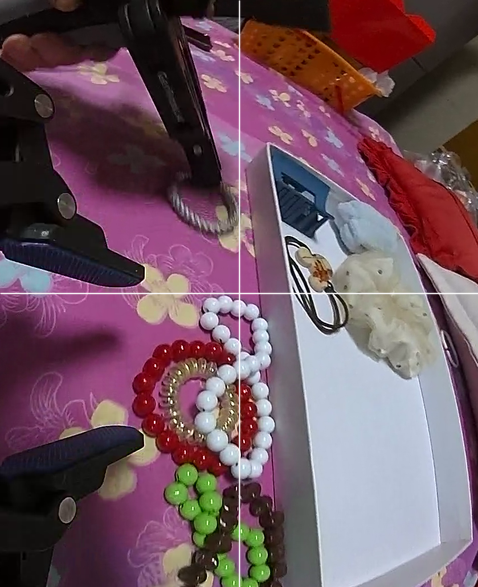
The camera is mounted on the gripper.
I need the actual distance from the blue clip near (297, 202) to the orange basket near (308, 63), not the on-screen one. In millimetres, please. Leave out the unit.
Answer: 488
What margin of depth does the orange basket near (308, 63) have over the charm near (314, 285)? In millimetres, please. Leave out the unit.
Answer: 305
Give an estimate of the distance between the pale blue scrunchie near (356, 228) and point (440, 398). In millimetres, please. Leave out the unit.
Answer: 179
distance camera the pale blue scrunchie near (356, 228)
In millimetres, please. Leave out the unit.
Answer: 314
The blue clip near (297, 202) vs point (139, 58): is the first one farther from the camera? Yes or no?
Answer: Yes.
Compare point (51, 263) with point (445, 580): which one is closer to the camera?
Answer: point (51, 263)
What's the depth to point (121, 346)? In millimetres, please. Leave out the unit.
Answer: 152
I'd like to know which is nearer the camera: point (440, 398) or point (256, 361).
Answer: point (256, 361)
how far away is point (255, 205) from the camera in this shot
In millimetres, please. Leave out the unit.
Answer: 265
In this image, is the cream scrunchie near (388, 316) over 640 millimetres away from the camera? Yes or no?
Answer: No.
